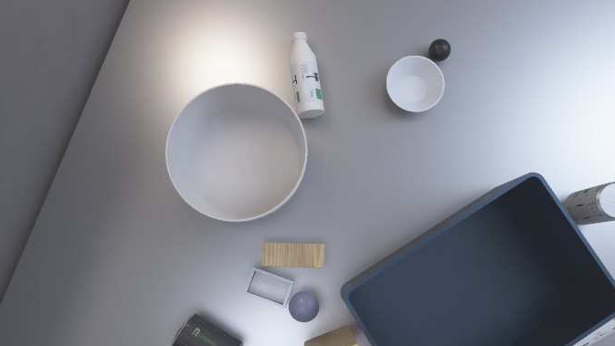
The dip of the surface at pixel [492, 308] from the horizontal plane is 0 degrees.
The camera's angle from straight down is 10 degrees.
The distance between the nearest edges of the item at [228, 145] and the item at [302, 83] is 0.018 meters.
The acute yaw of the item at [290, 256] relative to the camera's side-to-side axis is 2 degrees.
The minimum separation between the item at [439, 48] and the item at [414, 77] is 0.014 meters.
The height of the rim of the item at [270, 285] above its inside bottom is 0.022 meters.
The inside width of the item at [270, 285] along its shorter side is 0.042 meters.
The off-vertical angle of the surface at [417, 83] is 89 degrees.
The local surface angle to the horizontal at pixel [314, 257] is 0 degrees.
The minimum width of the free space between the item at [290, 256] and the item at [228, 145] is 0.046 meters.
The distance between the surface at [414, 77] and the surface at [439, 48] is 0.070 meters.
